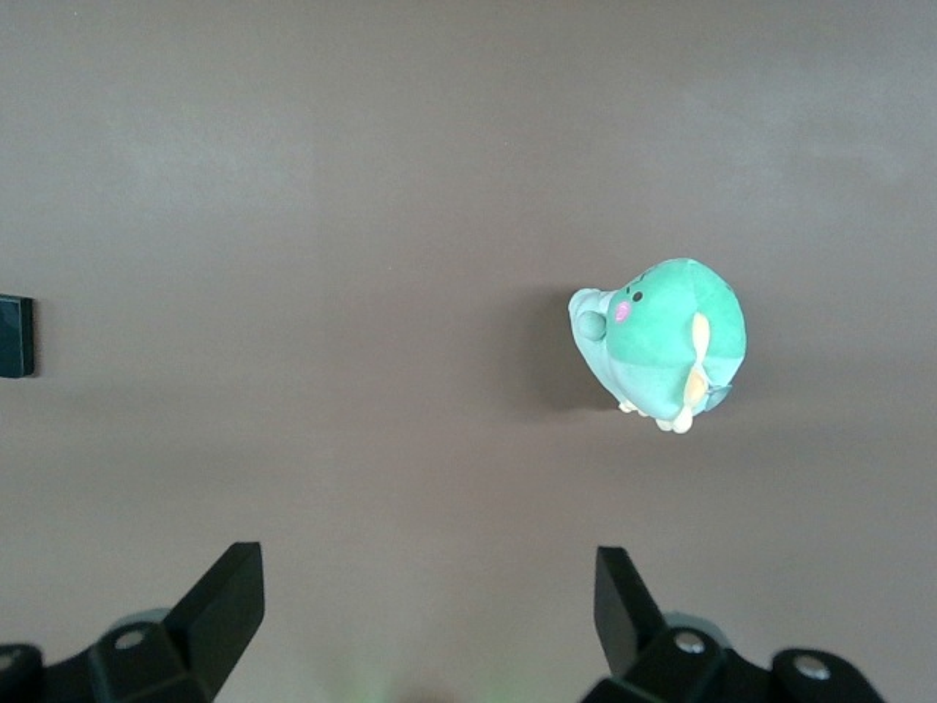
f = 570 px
The green plush toy located at 662,340 lies at roughly 41.3cm from the camera.
Depth aside, aligning with the green plush toy located at 662,340 needs a move of 15.2cm right and 4.0cm up.
